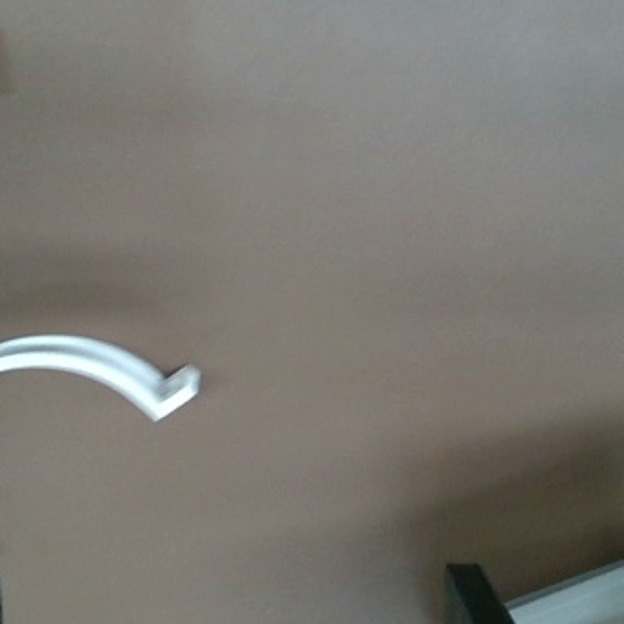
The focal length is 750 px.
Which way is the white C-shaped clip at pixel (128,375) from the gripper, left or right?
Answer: left
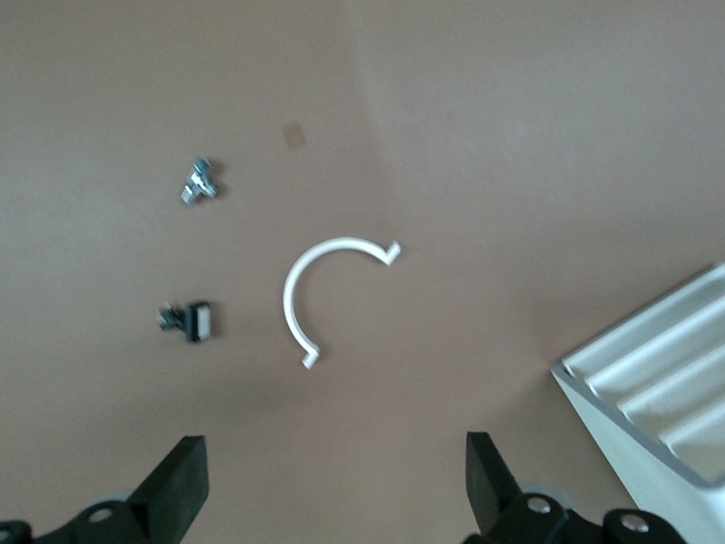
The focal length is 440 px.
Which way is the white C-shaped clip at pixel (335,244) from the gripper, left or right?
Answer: left
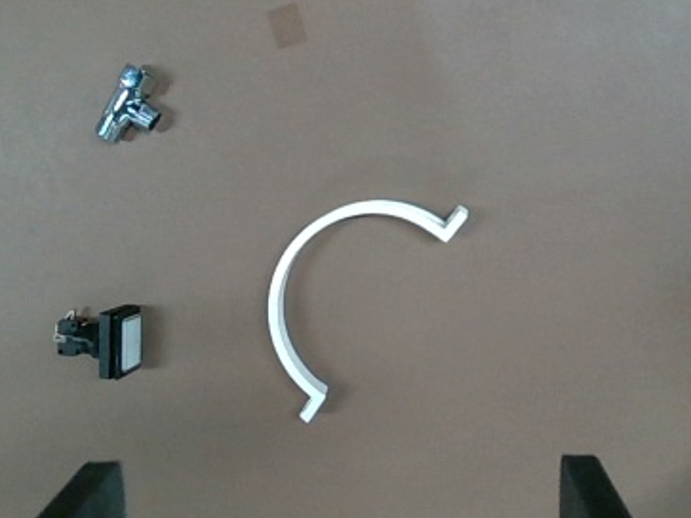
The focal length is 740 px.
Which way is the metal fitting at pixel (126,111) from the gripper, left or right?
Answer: left
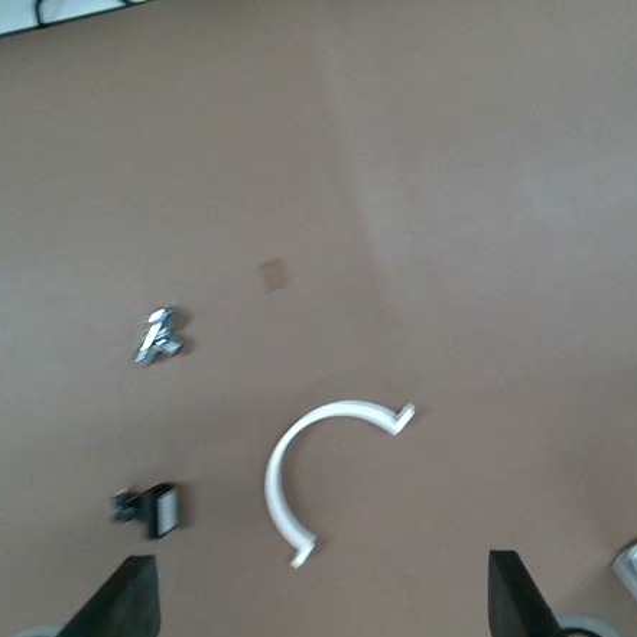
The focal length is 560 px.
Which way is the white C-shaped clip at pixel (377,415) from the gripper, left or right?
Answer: right
